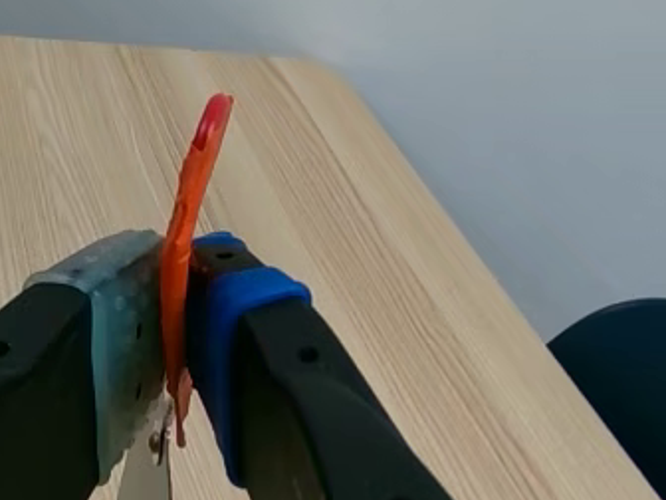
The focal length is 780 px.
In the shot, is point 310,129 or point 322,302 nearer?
point 322,302

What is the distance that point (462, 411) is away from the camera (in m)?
0.492

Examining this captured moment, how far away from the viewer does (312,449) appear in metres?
0.074

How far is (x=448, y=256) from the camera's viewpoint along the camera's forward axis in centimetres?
60.8

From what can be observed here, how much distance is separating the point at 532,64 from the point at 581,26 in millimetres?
53

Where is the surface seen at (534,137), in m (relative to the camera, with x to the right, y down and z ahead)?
(0.193, -0.109, 0.776)

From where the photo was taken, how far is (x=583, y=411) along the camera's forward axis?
529mm

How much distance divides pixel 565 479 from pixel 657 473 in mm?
85

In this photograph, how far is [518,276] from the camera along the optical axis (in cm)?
87.4

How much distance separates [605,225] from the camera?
0.822 meters

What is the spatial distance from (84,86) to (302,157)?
18.5 centimetres

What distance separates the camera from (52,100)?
1.895 ft

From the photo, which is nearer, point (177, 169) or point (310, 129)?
point (177, 169)

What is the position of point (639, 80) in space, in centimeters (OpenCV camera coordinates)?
(27.3, -15.3, 72.6)

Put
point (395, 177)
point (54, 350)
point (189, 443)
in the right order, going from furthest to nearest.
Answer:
point (395, 177), point (189, 443), point (54, 350)

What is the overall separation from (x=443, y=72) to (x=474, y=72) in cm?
2.9

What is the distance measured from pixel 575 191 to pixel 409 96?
0.193 metres

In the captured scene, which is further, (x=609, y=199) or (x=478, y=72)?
(x=609, y=199)

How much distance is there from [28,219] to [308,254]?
0.191 m

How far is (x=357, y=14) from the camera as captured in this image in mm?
734

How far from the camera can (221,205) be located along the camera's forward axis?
55.6 centimetres

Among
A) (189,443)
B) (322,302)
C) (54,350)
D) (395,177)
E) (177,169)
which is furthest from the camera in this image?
(395,177)

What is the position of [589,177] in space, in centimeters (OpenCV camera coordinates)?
(25.0, -7.1, 79.2)
